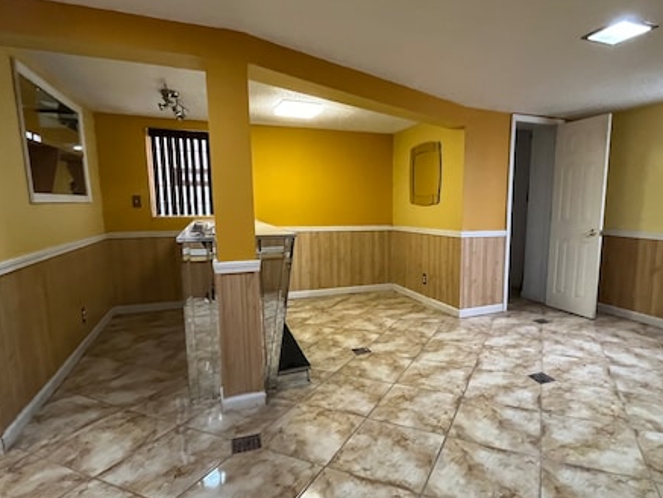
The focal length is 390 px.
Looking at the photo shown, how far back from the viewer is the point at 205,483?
1806 millimetres

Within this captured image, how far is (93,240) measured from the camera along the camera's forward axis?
163 inches

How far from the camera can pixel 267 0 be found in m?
1.95

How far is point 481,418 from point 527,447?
1.05ft

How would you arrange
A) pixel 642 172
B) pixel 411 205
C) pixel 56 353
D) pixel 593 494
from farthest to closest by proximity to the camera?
pixel 411 205 > pixel 642 172 > pixel 56 353 > pixel 593 494

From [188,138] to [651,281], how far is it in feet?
17.6

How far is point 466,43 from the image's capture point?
2.33 m

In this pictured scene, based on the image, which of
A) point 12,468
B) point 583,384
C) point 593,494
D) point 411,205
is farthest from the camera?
point 411,205

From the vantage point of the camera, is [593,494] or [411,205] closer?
[593,494]

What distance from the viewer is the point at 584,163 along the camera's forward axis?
3899mm

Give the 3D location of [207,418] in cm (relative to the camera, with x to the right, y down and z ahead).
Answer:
(-70, 100, 237)

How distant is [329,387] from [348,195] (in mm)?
3180

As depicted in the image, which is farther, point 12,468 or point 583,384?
point 583,384

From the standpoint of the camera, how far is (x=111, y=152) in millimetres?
4663

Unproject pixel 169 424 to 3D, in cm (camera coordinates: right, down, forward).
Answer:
(-90, 100, 233)

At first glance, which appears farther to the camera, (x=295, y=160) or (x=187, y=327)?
(x=295, y=160)

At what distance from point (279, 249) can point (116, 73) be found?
1.96 metres

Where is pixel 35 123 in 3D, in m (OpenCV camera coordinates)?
(-1.99, -0.85, 3.00)

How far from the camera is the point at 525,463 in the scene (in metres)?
1.75

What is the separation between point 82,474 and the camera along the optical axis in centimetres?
195

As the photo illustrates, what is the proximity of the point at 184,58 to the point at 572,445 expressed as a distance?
2.92 meters

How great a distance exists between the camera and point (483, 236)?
4136mm

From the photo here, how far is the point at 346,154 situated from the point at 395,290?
201cm
